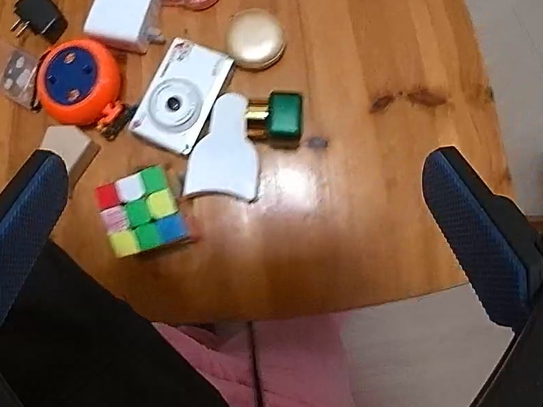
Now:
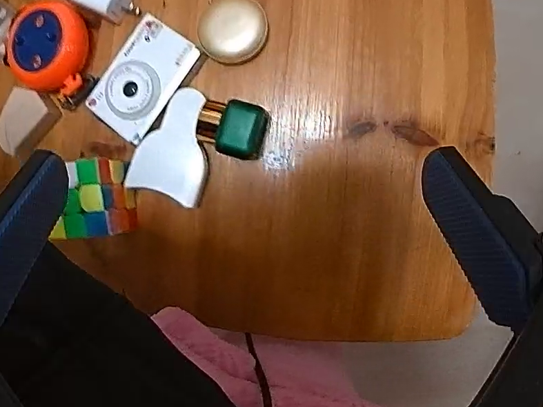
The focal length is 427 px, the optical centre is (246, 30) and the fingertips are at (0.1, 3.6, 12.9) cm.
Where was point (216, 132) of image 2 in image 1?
[266, 123]
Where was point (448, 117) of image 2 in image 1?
[449, 79]
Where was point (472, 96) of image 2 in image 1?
[464, 59]
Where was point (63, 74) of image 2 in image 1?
[102, 103]
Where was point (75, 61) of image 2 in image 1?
[111, 90]
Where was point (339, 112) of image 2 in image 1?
[360, 92]
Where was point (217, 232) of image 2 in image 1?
[277, 219]
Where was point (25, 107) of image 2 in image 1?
[66, 141]
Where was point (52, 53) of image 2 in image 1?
[89, 84]
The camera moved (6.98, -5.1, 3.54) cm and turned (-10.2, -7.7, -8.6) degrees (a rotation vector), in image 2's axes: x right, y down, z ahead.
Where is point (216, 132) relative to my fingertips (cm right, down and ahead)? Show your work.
Same point in image 1: (266, 123)
Lens distortion: small
With the camera's turn undone = (266, 123) rotated by (10.2, 7.7, 8.6) degrees = (315, 53)
Disparity in x = 315 − 216 = 99 px
Pixels from centre = 315 − 246 = 69 px
Depth = (focal length × move right − pixels from centre × move ahead) / disparity = (427 × 6.98 − 69 × 3.54) / 99 = (2980.46 − 244.26) / 99 = 2736.2 / 99 = 27.6 cm
Right of the camera ≈ -1.9 cm
Down from the camera ≈ 6.8 cm
From the fingertips = (right, down, depth) − fingertips = (-1.9, 6.8, 27.6) − (0.1, 3.6, 12.9) = (-2.0, 3.2, 14.7) cm
Would closing now pinch that exact spot? no
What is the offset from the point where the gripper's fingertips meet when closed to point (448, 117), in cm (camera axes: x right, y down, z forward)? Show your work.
Same point in image 1: (449, 79)
Lens distortion: large, but it mostly cancels out here
With the camera's turn undone = (449, 79) rotated by (10.2, 7.7, 8.6) degrees = (517, 40)
Disparity in y = 40 − 117 = -77 px
Pixels from centre = 40 − 30 = 10 px
Depth = (focal length × move down − pixels from centre × move ahead) / disparity = (427 × (-5.1) − 10 × 3.54) / (-77) = (-2177.7 − 35.4) / (-77) = -2213.1 / (-77) = 28.7 cm
Right of the camera ≈ 14.9 cm
Down from the camera ≈ 6.5 cm
From the fingertips = (right, down, depth) − fingertips = (14.9, 6.5, 28.7) − (0.1, 3.6, 12.9) = (14.8, 2.9, 15.8) cm
Would closing now pinch that exact spot? no
